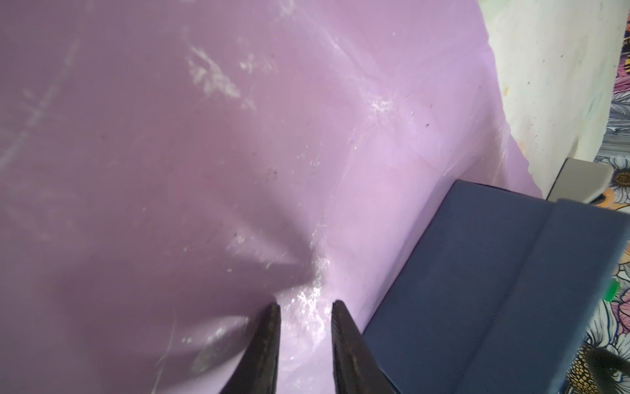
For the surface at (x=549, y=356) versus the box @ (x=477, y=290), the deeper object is the box @ (x=477, y=290).
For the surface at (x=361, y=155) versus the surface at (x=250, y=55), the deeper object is the surface at (x=361, y=155).
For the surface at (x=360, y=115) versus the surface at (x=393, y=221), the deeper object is the surface at (x=393, y=221).
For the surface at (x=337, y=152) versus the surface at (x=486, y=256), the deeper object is the surface at (x=486, y=256).
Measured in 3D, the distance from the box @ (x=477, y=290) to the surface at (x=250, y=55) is 145mm.
